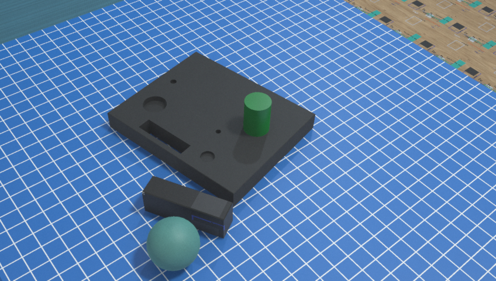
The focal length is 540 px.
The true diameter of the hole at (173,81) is 0.3in.
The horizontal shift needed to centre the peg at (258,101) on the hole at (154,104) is 4.2in.
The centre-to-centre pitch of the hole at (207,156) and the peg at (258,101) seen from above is 2.4in.
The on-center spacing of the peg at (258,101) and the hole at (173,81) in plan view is 4.3in.
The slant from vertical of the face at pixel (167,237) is 68°.
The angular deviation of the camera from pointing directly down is 44°.
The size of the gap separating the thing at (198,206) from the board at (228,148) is 0.6in.
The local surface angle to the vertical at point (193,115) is 90°.
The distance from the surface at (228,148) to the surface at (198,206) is 3.1in.
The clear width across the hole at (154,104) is 1.0in.
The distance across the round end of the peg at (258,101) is 1.0in.
